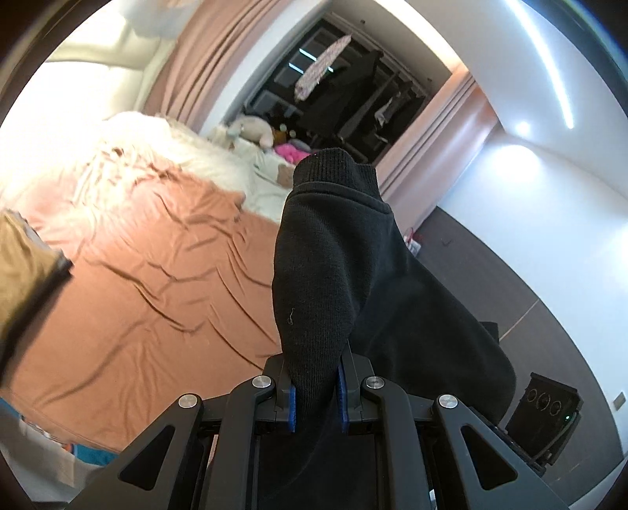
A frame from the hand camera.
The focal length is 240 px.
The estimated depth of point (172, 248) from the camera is 2.1 ft.
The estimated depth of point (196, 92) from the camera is 3.6 ft.
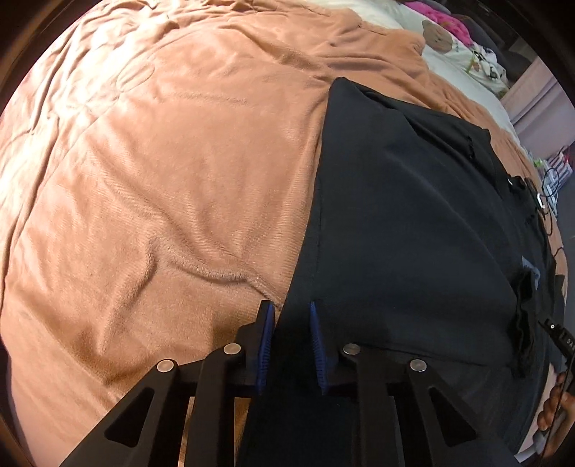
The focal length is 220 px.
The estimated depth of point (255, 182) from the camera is 0.5 ft.
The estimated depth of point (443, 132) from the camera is 0.6 ft.
